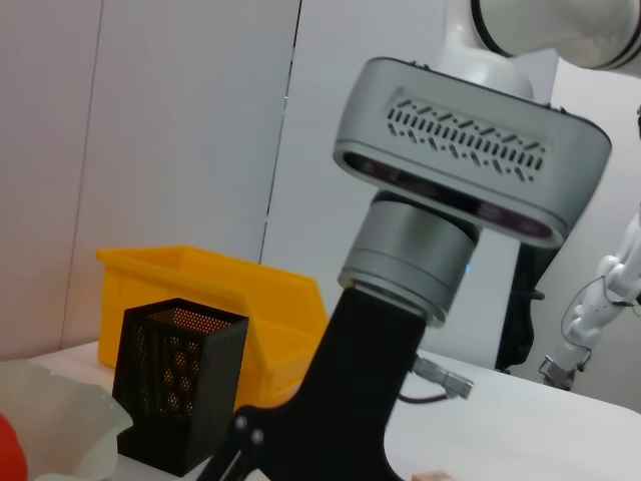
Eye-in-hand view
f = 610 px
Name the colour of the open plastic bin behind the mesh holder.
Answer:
The plastic bin is yellow.
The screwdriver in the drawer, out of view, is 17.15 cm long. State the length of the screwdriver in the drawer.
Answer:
The screwdriver in the drawer is 17.15 cm long.
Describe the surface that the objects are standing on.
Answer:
The objects are standing on a smooth white surface, like a tabletop.
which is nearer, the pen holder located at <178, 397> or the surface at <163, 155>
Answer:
The pen holder located at <178, 397>
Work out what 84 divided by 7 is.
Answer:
It is 12.
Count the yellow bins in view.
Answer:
There is one yellow bin.
